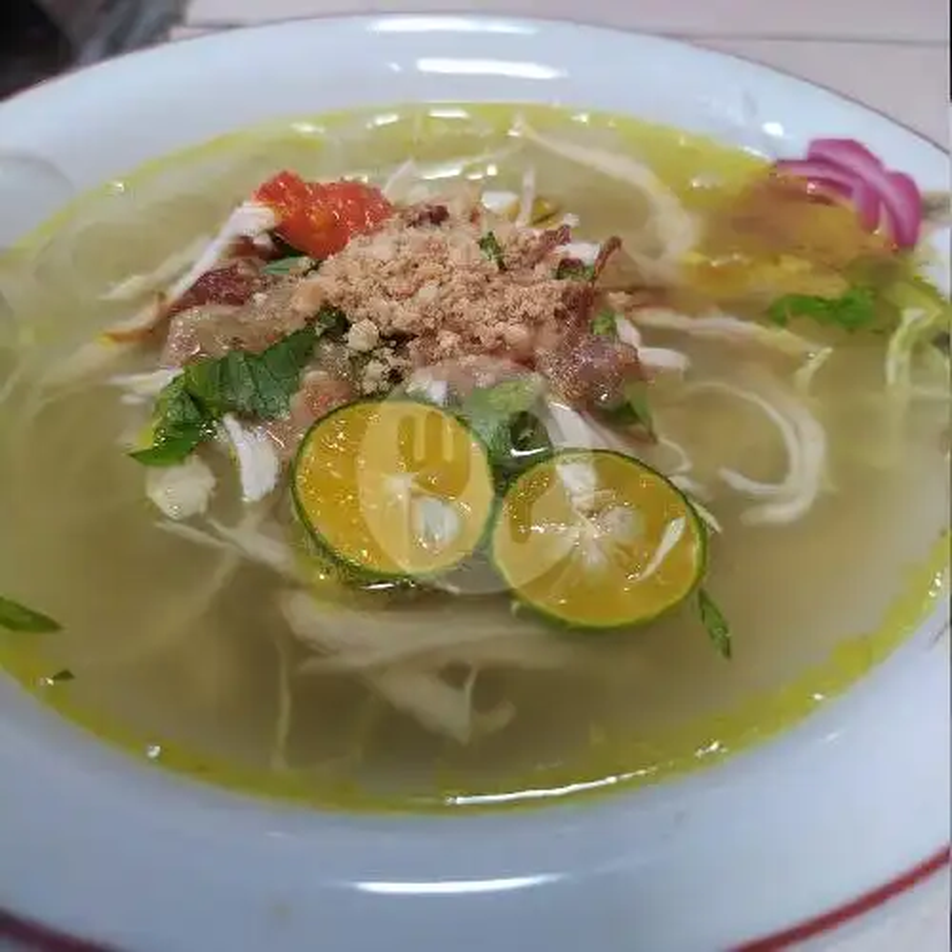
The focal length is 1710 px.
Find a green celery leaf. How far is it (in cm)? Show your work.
Location: (225, 395)
Endpoints: (130, 454), (322, 332)
Apparent size = sqrt((322 - 130)^2 + (454 - 332)^2) = 227 px
Physical size: about 3.3 cm
Depth = focal length * physical size / apparent size = 1710 * 3.3 / 227 = 24.9 cm
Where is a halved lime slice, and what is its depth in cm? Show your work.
Location: (598, 539)
Endpoints: (495, 522), (705, 560)
Apparent size = sqrt((705 - 495)^2 + (560 - 522)^2) = 213 px
Physical size: about 2.9 cm
Depth = focal length * physical size / apparent size = 1710 * 2.9 / 213 = 23.3 cm
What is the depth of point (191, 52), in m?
0.303
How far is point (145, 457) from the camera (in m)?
0.245
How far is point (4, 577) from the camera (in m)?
0.229
